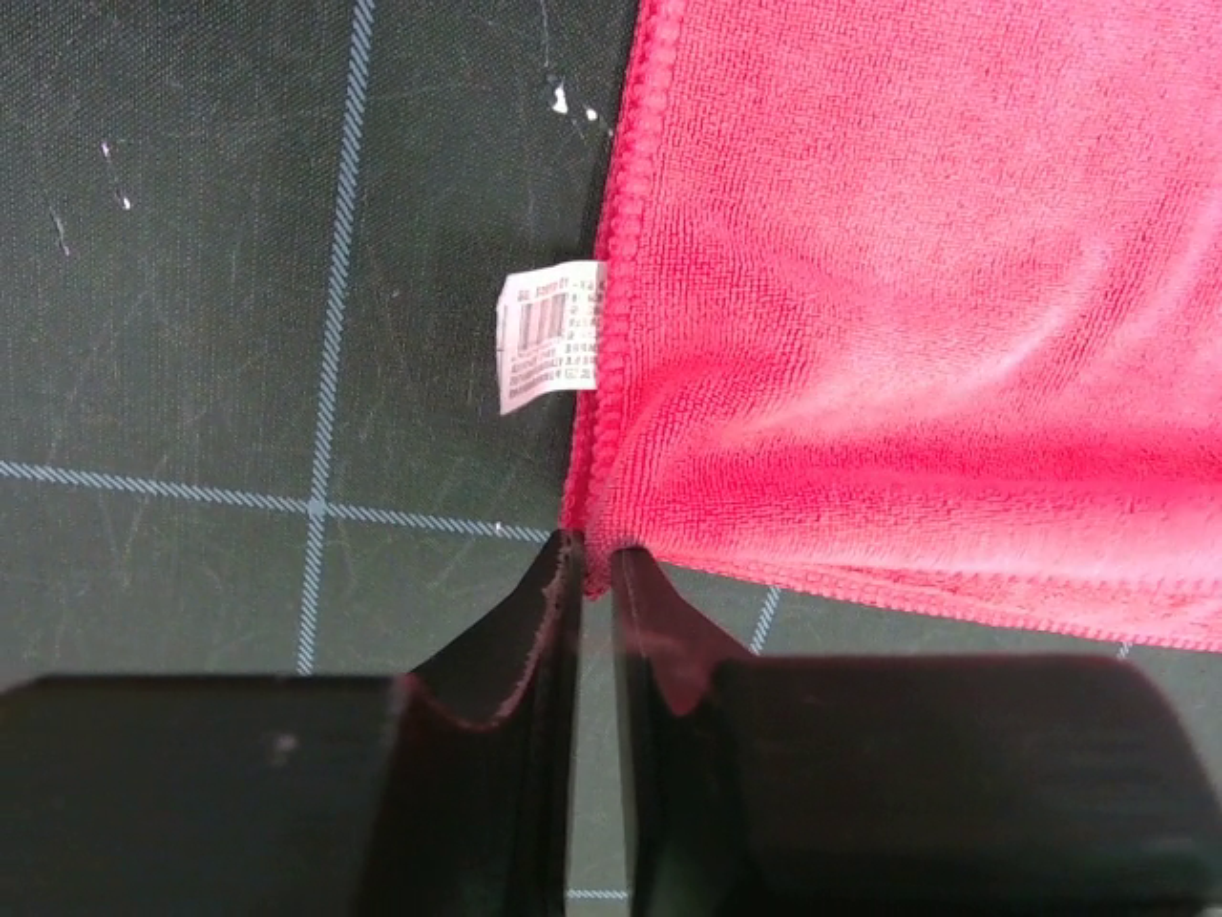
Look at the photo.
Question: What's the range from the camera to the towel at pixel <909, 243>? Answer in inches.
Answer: 5.7

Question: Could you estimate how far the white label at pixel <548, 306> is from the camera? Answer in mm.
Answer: 143

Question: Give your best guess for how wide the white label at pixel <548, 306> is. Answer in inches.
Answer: 0.7

